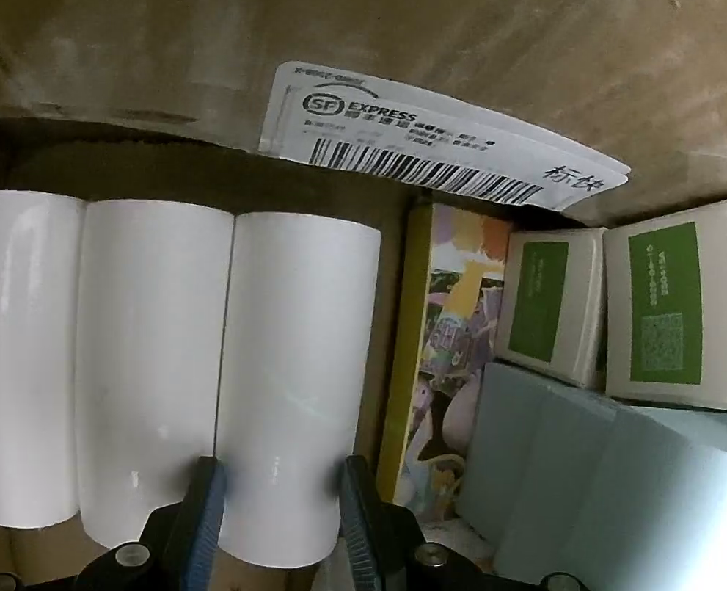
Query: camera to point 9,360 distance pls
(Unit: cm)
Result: Its depth is about 8.9 centimetres.
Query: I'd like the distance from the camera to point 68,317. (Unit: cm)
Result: Close to 10.1 centimetres.
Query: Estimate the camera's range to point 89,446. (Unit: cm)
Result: 10.0 centimetres.
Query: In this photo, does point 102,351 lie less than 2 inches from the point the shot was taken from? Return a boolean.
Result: false
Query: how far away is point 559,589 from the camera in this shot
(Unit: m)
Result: 0.065 metres or so.
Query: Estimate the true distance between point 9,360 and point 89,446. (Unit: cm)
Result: The distance is about 3.2 centimetres.
